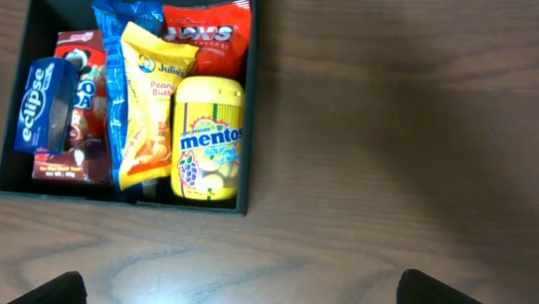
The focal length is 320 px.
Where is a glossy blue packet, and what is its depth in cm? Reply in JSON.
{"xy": [53, 76], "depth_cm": 25.7}
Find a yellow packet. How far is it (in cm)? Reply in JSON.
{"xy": [158, 60], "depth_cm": 23.9}
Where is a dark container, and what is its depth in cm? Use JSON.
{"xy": [55, 16], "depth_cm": 30.0}
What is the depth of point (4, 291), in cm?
31.6
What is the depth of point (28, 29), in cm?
27.0
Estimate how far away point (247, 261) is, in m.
0.304
